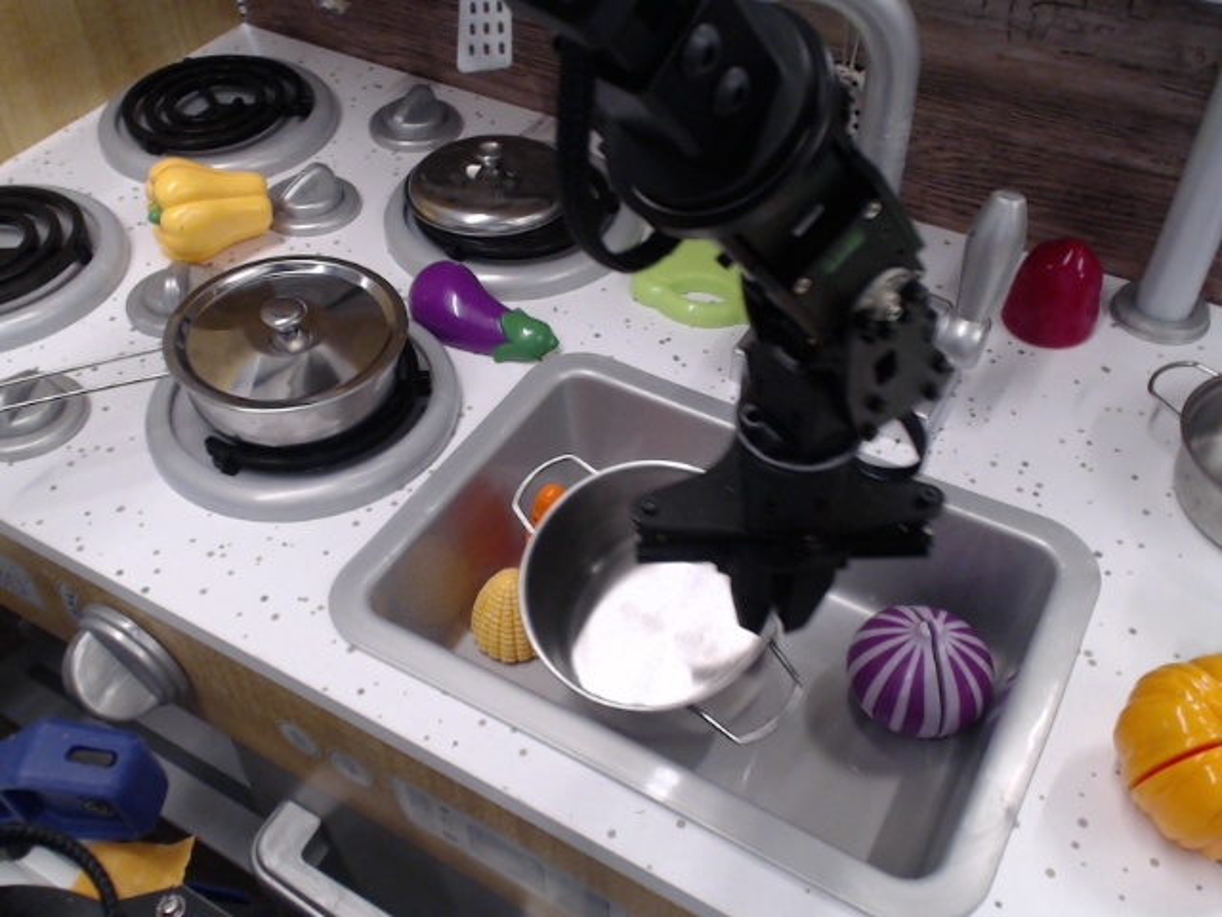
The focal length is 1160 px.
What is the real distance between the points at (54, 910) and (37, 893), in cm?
0.6
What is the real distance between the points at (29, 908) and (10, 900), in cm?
0.5
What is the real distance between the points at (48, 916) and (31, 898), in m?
0.006
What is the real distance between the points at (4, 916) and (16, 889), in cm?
0.6
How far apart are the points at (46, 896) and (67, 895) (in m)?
0.005
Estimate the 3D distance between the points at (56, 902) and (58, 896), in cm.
0.1
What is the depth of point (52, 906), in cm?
26.3
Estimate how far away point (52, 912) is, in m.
0.262
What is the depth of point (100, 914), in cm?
26.2
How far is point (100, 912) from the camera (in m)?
0.262
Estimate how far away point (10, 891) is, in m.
0.265
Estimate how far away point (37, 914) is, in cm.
26.1
